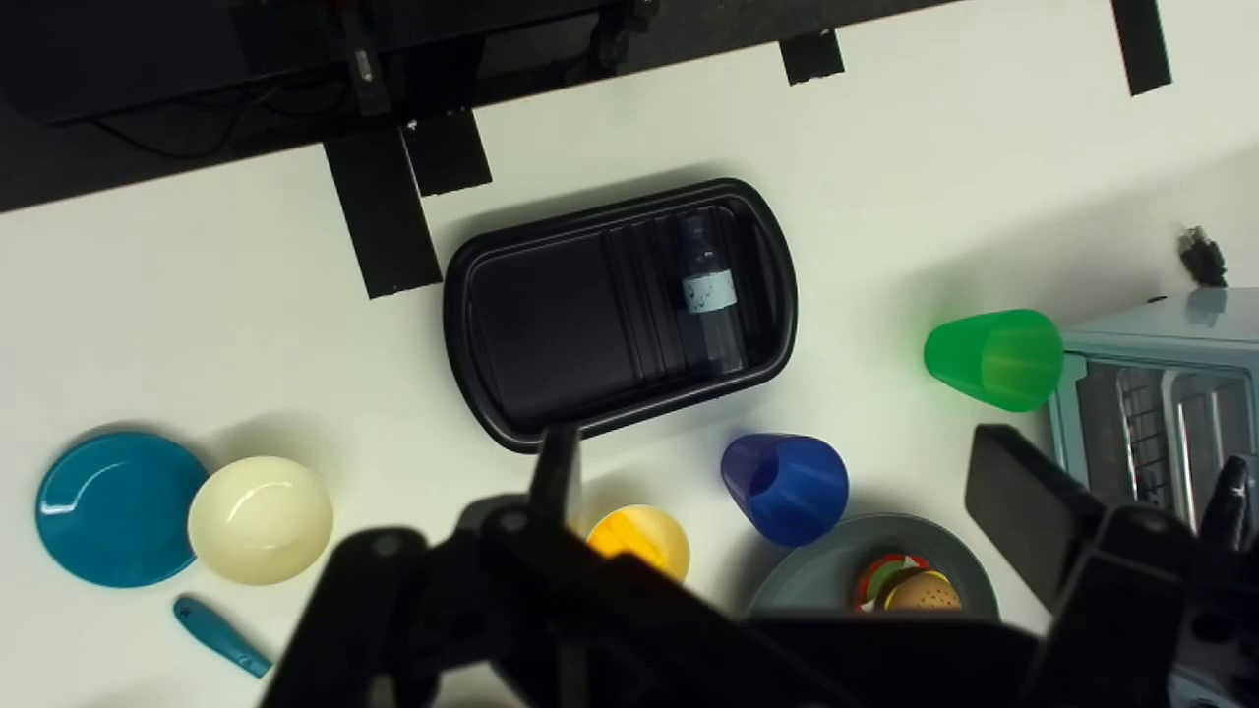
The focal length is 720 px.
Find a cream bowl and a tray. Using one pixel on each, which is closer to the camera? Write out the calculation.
Cream bowl: pixel (261, 523), depth ≈ 46.9 cm
Tray: pixel (552, 329), depth ≈ 51.9 cm
Compare the depths: 46.9 < 51.9
Answer: cream bowl
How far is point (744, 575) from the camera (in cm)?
58.3
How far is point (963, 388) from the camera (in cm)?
56.5
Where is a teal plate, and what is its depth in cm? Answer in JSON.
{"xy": [123, 512], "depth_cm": 45.4}
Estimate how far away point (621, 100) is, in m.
0.520
